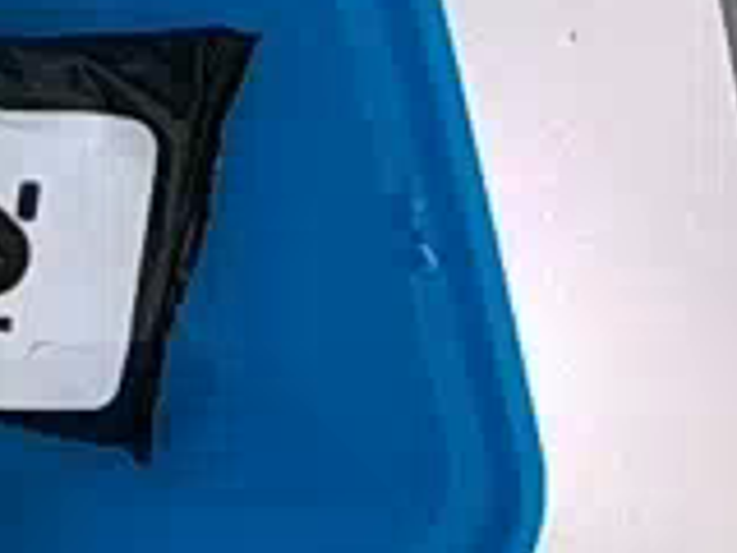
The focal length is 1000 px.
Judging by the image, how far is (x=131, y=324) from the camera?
17.7 centimetres

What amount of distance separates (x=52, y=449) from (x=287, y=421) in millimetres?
57

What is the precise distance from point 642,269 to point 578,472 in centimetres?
6.4

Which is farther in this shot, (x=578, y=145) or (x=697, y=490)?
(x=697, y=490)

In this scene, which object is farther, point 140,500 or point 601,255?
point 601,255

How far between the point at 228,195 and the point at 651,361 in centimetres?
17.0

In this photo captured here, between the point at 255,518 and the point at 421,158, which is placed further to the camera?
the point at 255,518

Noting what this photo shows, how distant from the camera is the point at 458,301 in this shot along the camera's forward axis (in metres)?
0.179

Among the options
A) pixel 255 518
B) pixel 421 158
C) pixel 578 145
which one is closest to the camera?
pixel 421 158

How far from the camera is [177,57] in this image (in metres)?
0.173

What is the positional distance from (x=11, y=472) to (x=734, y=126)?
0.248 metres

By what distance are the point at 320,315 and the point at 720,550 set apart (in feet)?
0.693

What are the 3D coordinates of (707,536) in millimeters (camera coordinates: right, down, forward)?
(108, 84, 340)

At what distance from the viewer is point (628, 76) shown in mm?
304

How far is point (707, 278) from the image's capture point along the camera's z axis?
33.2 cm

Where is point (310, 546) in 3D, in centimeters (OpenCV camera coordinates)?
(-1.1, 5.0, 19.0)

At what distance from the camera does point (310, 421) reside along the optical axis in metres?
0.206

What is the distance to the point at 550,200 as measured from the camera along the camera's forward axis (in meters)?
0.288

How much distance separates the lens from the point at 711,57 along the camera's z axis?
326 mm

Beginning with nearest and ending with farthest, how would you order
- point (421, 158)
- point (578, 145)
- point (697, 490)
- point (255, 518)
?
1. point (421, 158)
2. point (255, 518)
3. point (578, 145)
4. point (697, 490)

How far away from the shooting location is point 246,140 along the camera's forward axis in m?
0.190

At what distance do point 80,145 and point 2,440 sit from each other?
0.091 metres

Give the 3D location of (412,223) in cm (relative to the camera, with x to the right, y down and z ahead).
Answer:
(0.7, -0.9, 17.4)
